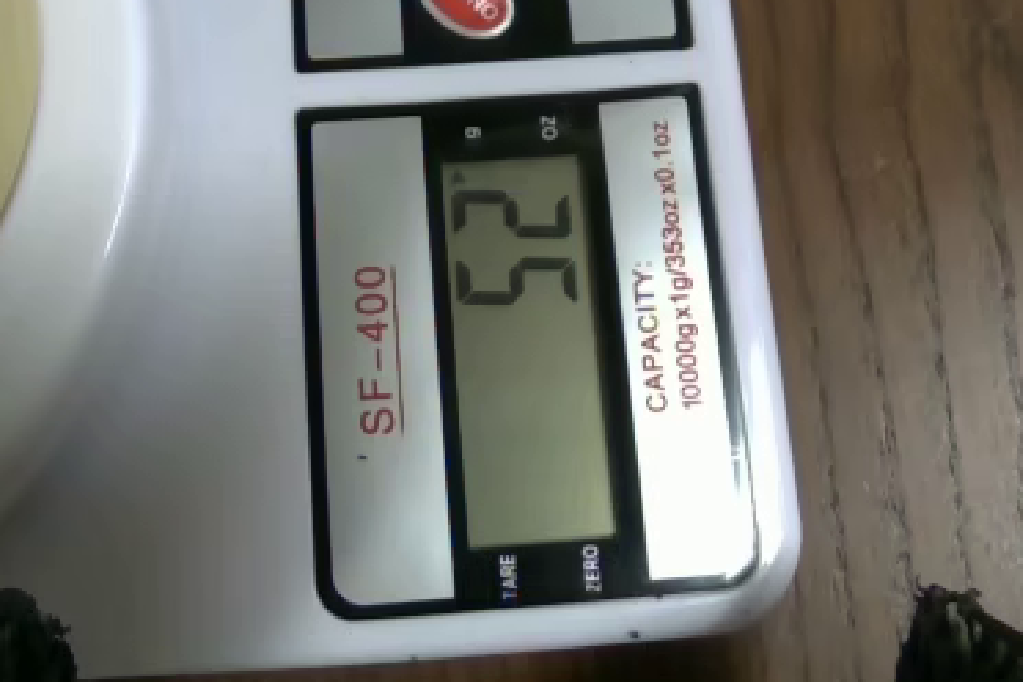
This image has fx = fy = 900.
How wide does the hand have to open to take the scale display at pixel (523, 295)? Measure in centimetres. 1.9 centimeters.
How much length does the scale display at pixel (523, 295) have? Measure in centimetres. 5.1 centimeters.
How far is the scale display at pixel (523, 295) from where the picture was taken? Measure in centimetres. 11.9 centimeters.
